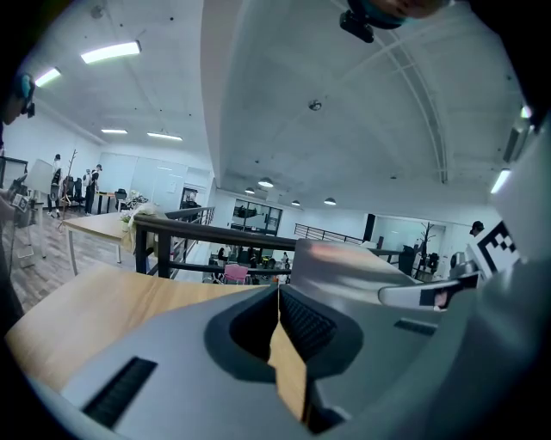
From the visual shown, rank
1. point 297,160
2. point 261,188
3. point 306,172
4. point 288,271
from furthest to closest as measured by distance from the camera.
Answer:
1. point 261,188
2. point 306,172
3. point 297,160
4. point 288,271

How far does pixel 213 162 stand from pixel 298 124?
7.556ft

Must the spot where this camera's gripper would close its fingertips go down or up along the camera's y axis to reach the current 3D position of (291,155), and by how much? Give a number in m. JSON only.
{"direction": "up", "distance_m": 2.268}

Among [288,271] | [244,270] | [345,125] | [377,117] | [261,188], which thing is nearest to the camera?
[244,270]

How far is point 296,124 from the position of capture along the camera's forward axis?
267.8cm

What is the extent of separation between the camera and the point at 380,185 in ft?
12.654

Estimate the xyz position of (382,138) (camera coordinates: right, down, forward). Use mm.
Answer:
(2501, -1911, 2204)

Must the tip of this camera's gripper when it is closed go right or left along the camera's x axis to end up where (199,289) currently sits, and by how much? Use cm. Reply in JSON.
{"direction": "left", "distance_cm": 34.3}

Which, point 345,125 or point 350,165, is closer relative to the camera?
point 345,125

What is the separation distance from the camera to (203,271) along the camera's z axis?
2.098ft

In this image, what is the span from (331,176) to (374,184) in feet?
5.558

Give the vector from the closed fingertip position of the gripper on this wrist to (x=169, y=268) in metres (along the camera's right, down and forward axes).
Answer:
(-0.587, 0.210, 0.458)

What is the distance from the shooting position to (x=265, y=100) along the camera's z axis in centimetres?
212.8

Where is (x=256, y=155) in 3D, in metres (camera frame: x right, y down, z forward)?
(-0.689, -2.443, 4.570)

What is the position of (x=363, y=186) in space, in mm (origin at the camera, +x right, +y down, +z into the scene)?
(3447, -1347, 4400)

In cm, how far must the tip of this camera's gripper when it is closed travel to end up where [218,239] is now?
61.7

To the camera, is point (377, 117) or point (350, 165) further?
point (350, 165)

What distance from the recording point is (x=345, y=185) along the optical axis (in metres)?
5.028

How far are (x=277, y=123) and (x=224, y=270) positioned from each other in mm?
3422

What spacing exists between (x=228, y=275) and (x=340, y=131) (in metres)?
3.531

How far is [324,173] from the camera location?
478.1 cm

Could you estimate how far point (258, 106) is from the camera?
2290 mm

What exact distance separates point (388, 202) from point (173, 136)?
7385 millimetres

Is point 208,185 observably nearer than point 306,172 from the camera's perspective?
Yes

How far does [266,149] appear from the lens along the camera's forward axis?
13.330 ft

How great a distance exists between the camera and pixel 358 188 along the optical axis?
15.045 feet

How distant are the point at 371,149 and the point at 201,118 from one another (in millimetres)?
4820
